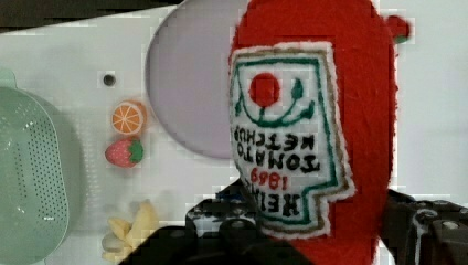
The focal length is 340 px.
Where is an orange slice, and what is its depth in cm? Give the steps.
Pixel: (129, 116)
Endpoints: (129, 101), (129, 135)
Apparent span = 135 - 101 = 34 px
Physical span ≈ 4.8 cm
Distance from the camera = focal length * physical span / apparent span = 340 * 4.8 / 34 = 48.0 cm
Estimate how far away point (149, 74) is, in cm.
46.7
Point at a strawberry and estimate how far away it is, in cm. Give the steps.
Pixel: (124, 151)
Endpoints: (119, 140), (130, 167)
Apparent span = sqrt((130 - 119)^2 + (167 - 140)^2) = 29 px
Physical span ≈ 4.1 cm
Distance from the camera = focal length * physical span / apparent span = 340 * 4.1 / 29 = 48.1 cm
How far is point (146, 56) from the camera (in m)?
0.46
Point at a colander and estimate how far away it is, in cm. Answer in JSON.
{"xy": [40, 146], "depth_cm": 49.2}
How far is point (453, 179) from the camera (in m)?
0.49
